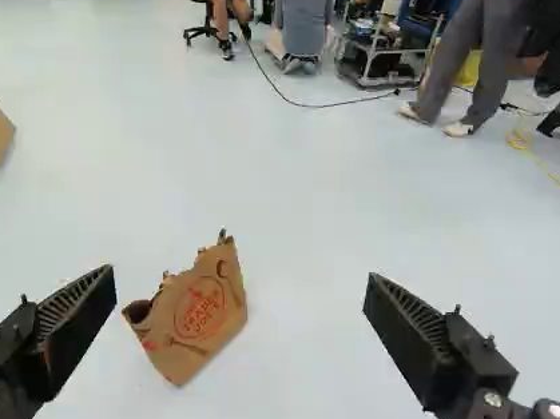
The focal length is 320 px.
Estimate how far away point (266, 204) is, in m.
1.49
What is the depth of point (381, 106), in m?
2.36
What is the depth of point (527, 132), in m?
2.12
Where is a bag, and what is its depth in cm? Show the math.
Location: (195, 312)
Edges: (146, 353), (239, 273)
Span in pixels = sqrt((239 - 146)^2 + (353 - 273)^2) = 123 px
True span ≈ 33.0 cm
Depth = focal length * true span / span in pixels = 320 * 33.0 / 123 = 85.9 cm
